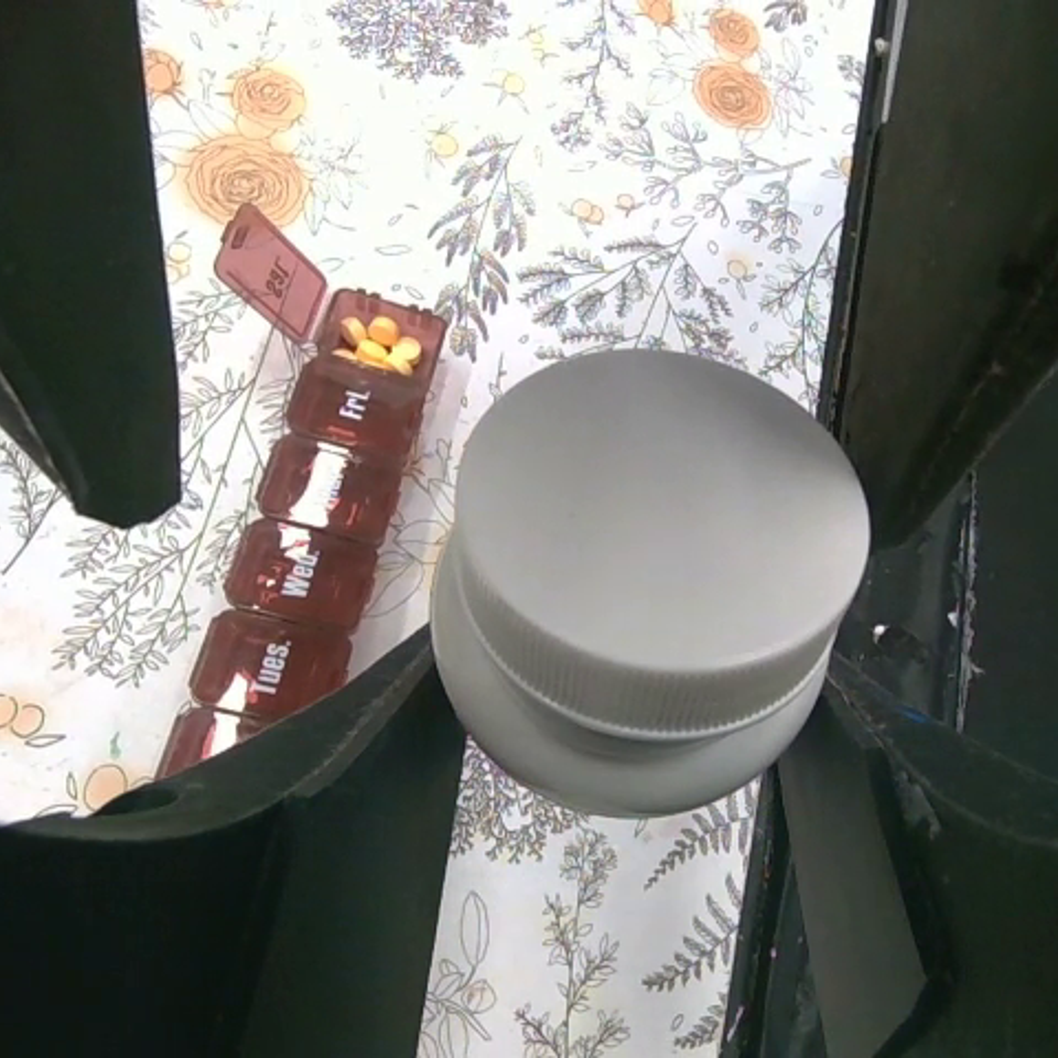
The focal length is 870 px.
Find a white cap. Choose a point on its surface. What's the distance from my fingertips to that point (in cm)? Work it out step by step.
Where the fingertips would meet: pixel (622, 641), depth ≈ 14.9 cm
White cap: pixel (655, 560), depth ≈ 8.0 cm
Ahead = object depth - fingertip depth = 8.0 - 14.9 = -6.9 cm
Right of the fingertips ≈ 0.4 cm
Down from the fingertips ≈ -1.6 cm
Total distance = √(ahead² + right² + down²) = √((-6.9)² + 0.4² + (-1.6)²) = 7.1 cm
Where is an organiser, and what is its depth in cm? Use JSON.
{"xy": [274, 655], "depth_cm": 24.4}
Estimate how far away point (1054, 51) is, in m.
0.06
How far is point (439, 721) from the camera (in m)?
0.12
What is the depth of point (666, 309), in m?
0.35
